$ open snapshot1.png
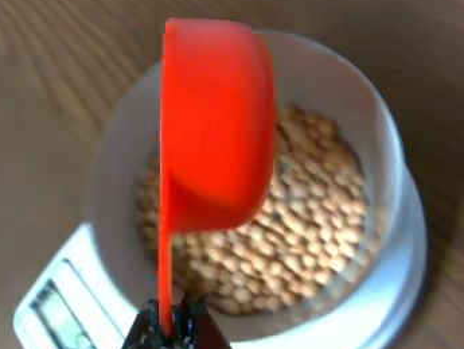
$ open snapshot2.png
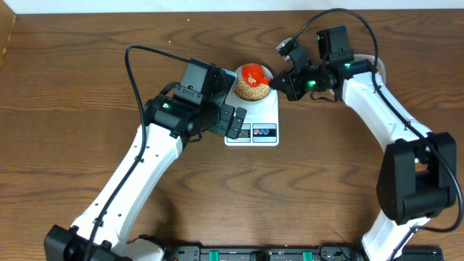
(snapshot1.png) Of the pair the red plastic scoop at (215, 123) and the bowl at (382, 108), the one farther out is the bowl.
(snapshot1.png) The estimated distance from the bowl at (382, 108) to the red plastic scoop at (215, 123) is 6.7 cm.
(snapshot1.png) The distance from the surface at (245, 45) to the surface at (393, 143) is 5.8 cm.
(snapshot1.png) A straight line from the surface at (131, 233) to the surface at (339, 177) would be 9.1 cm long.
